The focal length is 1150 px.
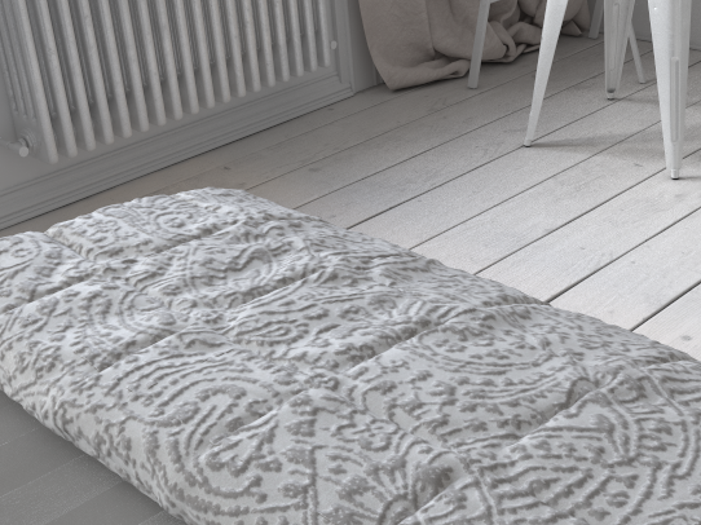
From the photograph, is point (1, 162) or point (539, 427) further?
point (1, 162)

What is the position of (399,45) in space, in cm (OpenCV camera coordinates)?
(14, -61, 320)

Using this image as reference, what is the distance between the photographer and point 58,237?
1063mm

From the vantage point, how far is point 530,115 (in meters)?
2.72

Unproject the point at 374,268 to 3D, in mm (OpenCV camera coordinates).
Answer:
(20, 5, 959)

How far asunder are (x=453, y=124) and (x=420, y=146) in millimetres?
165

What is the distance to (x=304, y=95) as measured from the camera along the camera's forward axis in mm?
3108

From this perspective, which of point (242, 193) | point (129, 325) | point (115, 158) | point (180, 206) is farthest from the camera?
point (115, 158)

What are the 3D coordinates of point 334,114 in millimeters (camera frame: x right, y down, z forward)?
(-43, -397, 3076)

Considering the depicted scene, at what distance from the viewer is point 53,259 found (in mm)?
1012

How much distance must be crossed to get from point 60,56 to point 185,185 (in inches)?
16.4

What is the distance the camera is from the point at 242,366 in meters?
0.81

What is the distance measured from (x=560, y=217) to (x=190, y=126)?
1007mm

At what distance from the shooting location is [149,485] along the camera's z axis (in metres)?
0.74

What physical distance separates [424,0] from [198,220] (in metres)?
2.18

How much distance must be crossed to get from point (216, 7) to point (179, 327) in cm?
193

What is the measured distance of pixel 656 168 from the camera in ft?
8.45

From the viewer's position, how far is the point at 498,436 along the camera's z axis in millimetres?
702

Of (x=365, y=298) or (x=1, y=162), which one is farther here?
(x=1, y=162)

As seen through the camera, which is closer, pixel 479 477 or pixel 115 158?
pixel 479 477

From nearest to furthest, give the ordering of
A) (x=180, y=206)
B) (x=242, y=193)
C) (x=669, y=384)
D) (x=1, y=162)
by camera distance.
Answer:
(x=669, y=384), (x=180, y=206), (x=242, y=193), (x=1, y=162)

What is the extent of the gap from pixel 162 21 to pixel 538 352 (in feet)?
6.45

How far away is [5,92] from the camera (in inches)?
99.3
